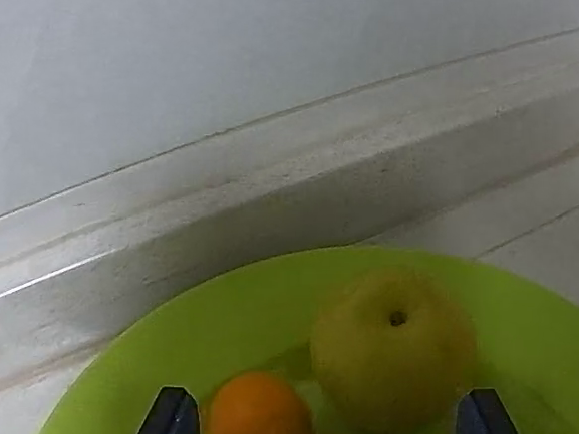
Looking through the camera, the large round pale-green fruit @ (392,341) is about 16.4 centimetres away.
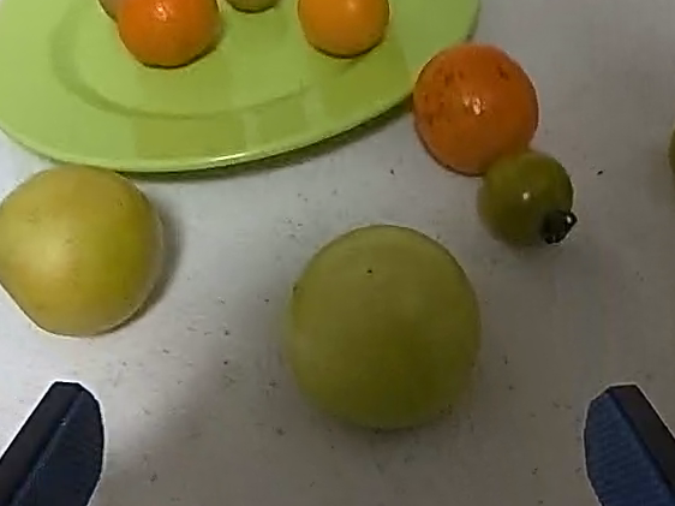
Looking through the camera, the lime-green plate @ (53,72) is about 28.9 centimetres away.
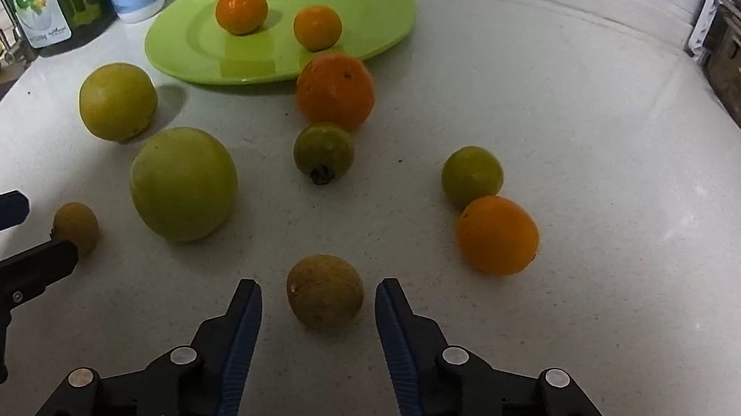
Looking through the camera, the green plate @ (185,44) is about 24.8 centimetres away.
